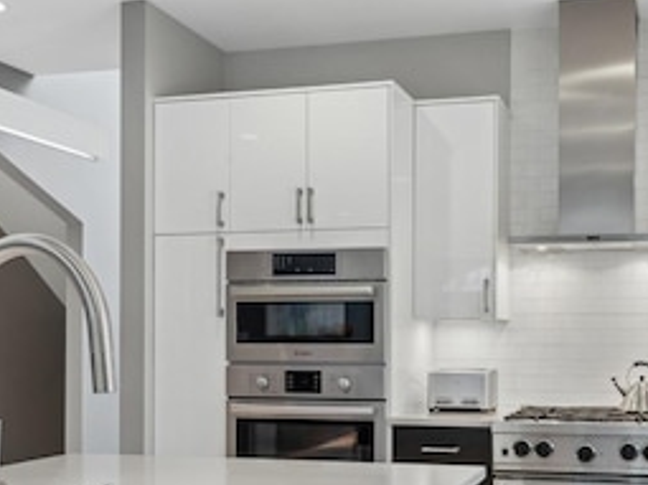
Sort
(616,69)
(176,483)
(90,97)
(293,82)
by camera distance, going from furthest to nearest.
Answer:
(90,97), (293,82), (616,69), (176,483)

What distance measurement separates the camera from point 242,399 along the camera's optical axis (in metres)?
3.75

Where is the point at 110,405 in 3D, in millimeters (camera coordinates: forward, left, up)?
(5420, 1289, -1029)

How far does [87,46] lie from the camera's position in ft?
15.8

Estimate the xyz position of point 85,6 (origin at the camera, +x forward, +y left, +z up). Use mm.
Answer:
(4246, 1044, 1050)

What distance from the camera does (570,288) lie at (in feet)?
12.8

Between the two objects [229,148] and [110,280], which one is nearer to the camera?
[229,148]

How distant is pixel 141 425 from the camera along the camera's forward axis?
12.8 ft

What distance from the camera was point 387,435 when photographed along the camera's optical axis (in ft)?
11.5

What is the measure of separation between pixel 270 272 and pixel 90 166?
7.94 feet

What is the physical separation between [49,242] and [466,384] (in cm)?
256

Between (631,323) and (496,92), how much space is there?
4.32 feet

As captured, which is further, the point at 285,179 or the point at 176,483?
the point at 285,179

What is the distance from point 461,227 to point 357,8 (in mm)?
1115

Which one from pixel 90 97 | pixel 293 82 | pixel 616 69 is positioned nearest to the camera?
pixel 616 69

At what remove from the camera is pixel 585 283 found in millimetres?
3878

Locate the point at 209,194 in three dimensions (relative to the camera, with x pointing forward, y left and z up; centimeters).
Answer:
(395, 48, 20)

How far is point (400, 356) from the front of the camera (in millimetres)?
3662

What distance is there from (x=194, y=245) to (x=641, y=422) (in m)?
2.12

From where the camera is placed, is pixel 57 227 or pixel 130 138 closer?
pixel 130 138

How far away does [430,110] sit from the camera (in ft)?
12.9

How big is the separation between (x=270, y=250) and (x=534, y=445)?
1.44m

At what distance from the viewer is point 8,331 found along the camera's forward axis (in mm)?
6794
